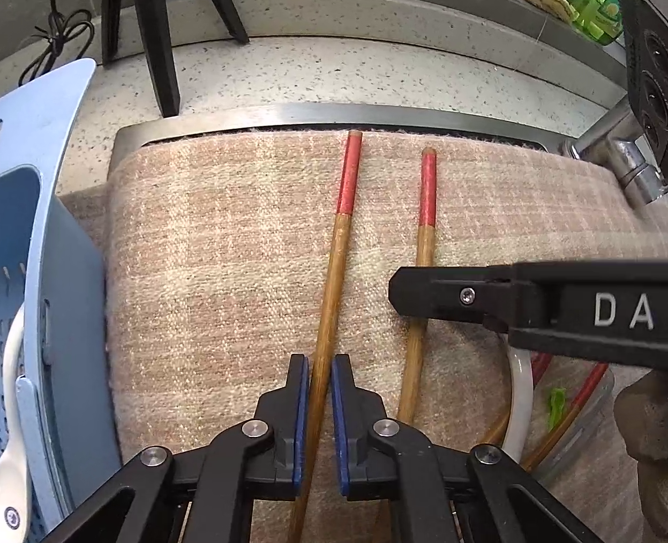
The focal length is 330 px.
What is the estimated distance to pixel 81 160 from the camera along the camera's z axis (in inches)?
6.58

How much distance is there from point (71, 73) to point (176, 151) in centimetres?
6.9

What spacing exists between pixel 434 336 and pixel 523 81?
0.329 metres

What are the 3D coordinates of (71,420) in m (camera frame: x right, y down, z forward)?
(-0.088, 0.050, 0.076)

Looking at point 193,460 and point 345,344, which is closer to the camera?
point 193,460

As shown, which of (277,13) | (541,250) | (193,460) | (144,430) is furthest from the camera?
(277,13)

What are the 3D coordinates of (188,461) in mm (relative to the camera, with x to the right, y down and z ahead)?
(-35, 46, 64)

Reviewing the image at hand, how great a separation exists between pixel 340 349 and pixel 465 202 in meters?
0.097

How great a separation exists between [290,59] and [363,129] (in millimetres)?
93

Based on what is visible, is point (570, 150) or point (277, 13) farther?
point (570, 150)

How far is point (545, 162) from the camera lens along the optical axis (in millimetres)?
179

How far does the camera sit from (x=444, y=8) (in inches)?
8.53

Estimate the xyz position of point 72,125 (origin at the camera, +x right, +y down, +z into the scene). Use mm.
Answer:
(-96, -55, 84)

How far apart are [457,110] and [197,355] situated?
256mm

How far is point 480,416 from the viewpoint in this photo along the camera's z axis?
128mm

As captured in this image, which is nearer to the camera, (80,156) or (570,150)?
(80,156)

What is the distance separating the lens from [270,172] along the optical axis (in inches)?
5.54

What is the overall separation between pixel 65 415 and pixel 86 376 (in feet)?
0.077

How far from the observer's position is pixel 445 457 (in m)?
0.069

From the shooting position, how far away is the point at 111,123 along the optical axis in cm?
17.9

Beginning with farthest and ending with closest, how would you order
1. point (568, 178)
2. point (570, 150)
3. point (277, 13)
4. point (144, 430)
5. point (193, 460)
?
point (570, 150), point (277, 13), point (568, 178), point (144, 430), point (193, 460)

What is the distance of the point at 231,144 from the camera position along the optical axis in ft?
0.457

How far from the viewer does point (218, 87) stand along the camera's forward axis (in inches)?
7.93
